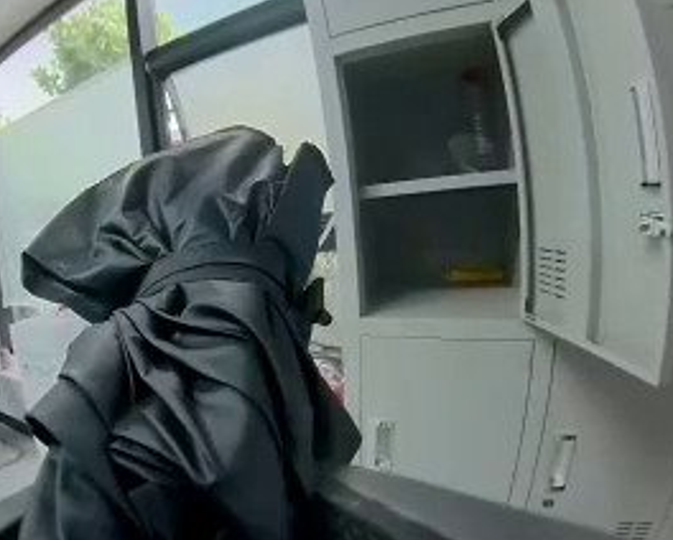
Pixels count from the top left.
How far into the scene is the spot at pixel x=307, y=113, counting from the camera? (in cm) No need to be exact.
The depth is 140 cm.
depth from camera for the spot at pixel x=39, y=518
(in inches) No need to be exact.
The spot at pixel x=39, y=518 sits about 2 in away.
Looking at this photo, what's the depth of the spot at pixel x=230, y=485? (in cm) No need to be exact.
8 cm or so.
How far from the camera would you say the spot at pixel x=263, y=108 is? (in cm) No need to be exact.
It's 143 cm away.
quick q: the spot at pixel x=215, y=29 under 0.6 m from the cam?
No.
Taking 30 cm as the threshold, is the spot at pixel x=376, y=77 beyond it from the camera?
Yes.
